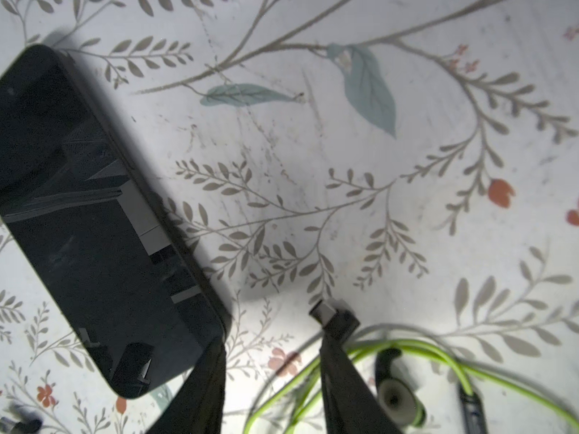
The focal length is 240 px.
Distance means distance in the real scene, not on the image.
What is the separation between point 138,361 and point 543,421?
0.568 feet

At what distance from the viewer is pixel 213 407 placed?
0.259 feet

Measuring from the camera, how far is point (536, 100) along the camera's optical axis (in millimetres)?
90

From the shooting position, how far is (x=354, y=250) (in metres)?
0.10

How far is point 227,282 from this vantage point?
11.1 cm

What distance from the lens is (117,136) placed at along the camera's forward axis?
4.25 inches

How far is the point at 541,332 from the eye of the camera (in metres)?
0.10

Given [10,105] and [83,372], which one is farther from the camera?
[83,372]

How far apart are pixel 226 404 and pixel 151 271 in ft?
0.23

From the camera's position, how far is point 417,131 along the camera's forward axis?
0.312 ft

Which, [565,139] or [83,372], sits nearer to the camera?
[565,139]

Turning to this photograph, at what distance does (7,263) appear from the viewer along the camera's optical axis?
0.12 metres

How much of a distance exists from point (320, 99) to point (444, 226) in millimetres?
67

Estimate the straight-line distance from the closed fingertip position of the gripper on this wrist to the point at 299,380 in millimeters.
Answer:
28

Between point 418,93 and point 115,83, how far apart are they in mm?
128

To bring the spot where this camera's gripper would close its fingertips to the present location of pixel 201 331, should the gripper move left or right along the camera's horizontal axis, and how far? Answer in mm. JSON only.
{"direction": "left", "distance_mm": 35}

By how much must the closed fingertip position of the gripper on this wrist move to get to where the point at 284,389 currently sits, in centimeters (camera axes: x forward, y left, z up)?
(1.8, -0.2, -2.5)

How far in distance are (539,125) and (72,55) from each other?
0.633 feet

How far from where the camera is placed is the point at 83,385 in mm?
127

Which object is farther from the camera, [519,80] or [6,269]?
[6,269]

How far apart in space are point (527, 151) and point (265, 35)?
0.348 ft

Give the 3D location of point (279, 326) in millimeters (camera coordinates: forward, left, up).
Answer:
(111, 5, -46)

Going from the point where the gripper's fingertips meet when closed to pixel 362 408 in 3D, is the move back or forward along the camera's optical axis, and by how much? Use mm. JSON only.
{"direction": "back", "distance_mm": 33}

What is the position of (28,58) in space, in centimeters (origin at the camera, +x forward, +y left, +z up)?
(9.7, 11.2, 6.4)

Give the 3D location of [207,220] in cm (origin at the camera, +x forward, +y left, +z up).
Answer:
(10.8, 3.8, -0.1)
